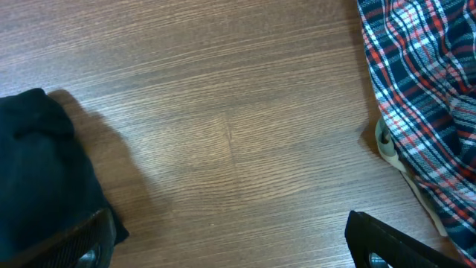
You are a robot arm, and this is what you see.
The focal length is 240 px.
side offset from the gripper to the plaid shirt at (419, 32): 19 centimetres right.
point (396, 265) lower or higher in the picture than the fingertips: Lower.
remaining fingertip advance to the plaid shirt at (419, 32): 19 centimetres.
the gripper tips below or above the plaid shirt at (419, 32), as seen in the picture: Below.
